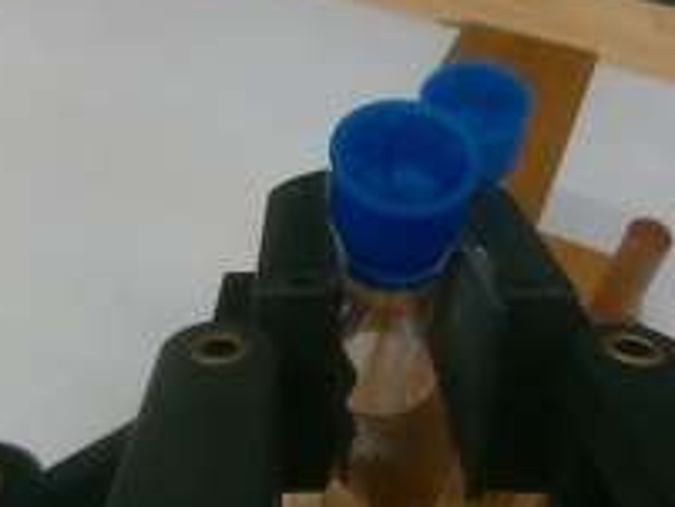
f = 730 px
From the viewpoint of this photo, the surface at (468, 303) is 8 centimetres away.
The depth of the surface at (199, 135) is 29 centimetres.
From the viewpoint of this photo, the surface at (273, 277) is 8 centimetres away.
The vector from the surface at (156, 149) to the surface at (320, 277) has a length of 22 centimetres.
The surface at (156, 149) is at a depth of 28 centimetres.
